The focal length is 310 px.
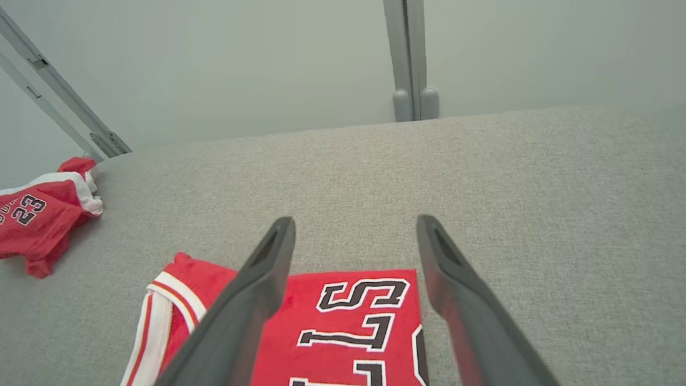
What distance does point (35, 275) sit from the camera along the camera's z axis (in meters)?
0.37

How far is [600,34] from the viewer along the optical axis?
0.56m

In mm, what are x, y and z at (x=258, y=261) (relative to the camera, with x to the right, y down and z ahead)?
(-24, 20, 88)

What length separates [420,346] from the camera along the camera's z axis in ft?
0.67

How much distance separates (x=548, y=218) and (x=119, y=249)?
469 mm

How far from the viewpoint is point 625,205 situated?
25.9cm

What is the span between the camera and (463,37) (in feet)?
2.05

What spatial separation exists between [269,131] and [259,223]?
62.0cm

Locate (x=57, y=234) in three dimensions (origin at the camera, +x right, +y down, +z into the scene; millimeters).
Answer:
(-363, 53, 383)

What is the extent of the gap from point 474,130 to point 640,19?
0.45 meters

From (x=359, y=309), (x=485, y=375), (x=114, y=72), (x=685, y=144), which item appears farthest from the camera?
(x=114, y=72)

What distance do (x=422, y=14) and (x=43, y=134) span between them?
1.02 m

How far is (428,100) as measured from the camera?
28.92 inches

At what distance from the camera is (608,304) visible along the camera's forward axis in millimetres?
210

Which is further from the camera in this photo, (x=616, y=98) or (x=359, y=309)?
(x=616, y=98)

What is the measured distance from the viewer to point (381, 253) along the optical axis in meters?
0.28

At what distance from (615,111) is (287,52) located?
0.63 metres

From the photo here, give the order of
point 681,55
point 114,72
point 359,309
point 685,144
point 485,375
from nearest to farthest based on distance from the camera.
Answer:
point 485,375 → point 359,309 → point 685,144 → point 681,55 → point 114,72

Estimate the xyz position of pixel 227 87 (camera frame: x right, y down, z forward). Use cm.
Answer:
(-30.7, -28.1, 83.4)

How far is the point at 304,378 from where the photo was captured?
0.658 feet

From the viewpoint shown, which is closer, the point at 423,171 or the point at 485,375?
the point at 485,375

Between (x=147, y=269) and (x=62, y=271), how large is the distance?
14.2 cm

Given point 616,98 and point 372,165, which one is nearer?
point 372,165
